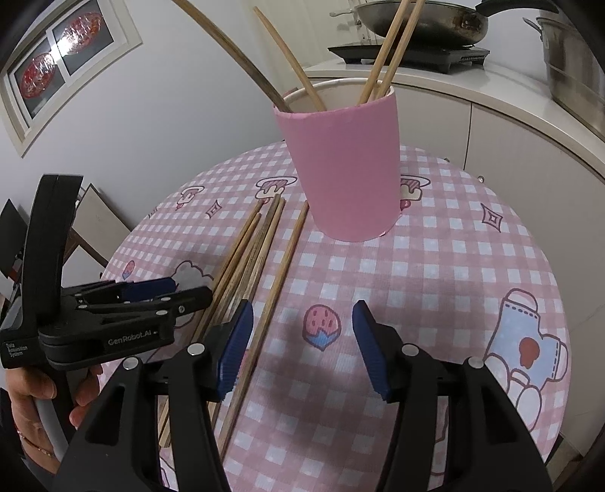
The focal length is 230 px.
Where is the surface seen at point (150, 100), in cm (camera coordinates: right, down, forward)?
(-88.6, -86.0, 95.8)

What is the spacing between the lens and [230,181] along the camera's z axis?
30.6cm

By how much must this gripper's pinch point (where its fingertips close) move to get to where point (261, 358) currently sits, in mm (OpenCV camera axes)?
(-29, 40, 17)

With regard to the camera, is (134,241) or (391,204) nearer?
(391,204)

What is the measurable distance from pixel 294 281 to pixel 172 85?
4.861 feet

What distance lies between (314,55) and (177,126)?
0.901 meters

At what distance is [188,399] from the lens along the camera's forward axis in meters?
0.053

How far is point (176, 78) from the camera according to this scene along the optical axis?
967 mm

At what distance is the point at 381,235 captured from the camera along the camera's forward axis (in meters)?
0.181

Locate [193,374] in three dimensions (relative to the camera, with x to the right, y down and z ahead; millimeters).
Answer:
(-36, 42, 64)

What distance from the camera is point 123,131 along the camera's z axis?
95.8cm

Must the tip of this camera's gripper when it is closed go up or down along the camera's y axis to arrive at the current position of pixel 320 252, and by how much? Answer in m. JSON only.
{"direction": "up", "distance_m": 0.032}

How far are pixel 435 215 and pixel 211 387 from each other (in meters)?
0.198

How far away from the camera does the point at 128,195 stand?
1.185 metres

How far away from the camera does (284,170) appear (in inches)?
11.01

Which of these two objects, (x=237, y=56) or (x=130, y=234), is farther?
(x=130, y=234)

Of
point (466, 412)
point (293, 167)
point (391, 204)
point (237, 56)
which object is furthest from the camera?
point (293, 167)

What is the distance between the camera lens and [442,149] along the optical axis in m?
0.306

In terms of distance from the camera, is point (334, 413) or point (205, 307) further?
point (205, 307)

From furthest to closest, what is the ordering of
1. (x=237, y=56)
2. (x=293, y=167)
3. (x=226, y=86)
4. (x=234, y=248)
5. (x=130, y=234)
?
1. (x=226, y=86)
2. (x=130, y=234)
3. (x=293, y=167)
4. (x=234, y=248)
5. (x=237, y=56)

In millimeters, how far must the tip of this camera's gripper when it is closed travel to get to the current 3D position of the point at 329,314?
32

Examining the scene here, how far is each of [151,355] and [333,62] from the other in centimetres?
65.0

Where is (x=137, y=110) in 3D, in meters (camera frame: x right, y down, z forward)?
(-0.962, -0.801, 0.942)

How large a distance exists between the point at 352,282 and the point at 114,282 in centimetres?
20.8

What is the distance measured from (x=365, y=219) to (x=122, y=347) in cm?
17.6

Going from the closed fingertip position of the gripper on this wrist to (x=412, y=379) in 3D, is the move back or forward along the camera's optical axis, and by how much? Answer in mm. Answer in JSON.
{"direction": "back", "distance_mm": 68}

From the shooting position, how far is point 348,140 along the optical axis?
0.116 m
